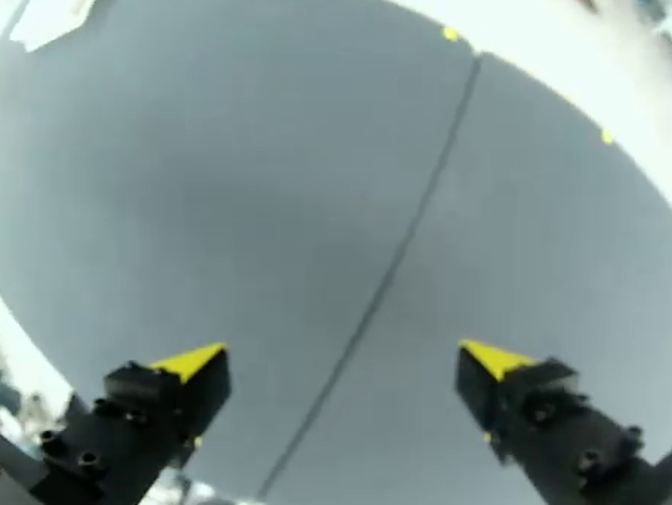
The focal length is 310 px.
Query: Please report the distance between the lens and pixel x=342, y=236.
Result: 12.2 inches.
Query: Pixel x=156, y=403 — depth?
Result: 2.8 inches.
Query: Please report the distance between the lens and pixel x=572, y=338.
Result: 12.3 inches.
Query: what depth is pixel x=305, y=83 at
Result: 12.0 inches.
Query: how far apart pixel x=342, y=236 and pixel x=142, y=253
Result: 8.9 inches.
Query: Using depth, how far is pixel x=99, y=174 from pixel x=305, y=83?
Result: 11.1 inches.
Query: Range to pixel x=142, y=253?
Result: 12.3 inches.
